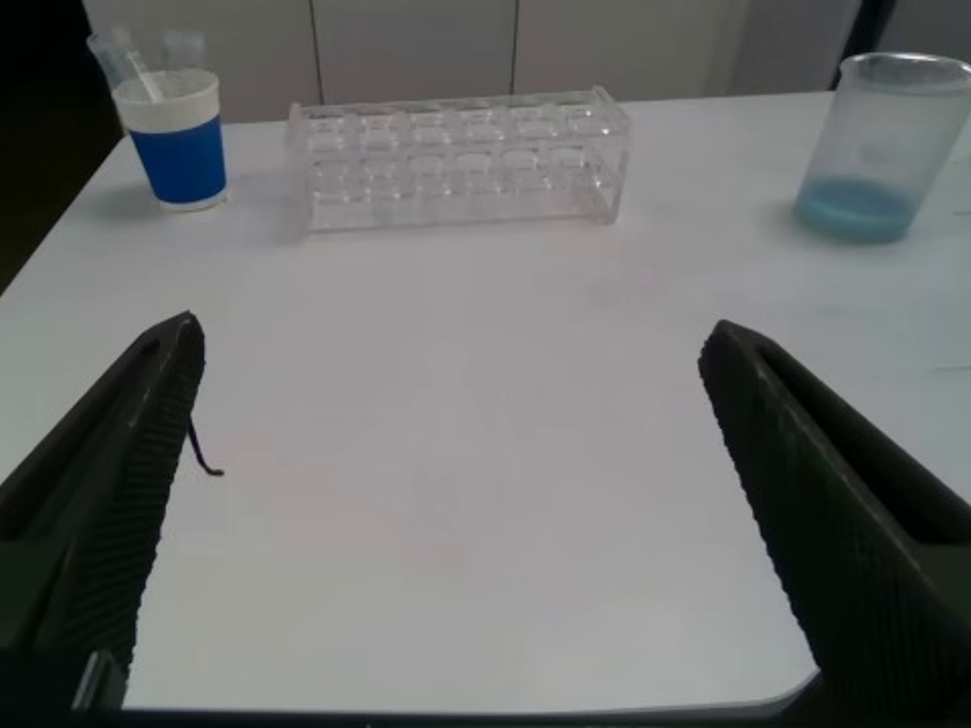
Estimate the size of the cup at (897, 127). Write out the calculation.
Actual span ≈ 12.1 cm
Edge pixels: (861, 240), (921, 55)
Span in the image = √((921 - 861)² + (240 - 55)²) = 194 px
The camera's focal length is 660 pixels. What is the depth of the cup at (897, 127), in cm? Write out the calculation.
Depth = focal length · actual span / span in the image = 660 · 12.1 / 194 = 41.2 cm
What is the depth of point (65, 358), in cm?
38.8
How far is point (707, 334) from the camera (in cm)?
37.9
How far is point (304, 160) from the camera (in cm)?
45.6
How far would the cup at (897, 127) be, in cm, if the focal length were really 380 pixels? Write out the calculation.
Depth = focal length · actual span / span in the image = 380 · 12.1 / 194 = 23.7 cm
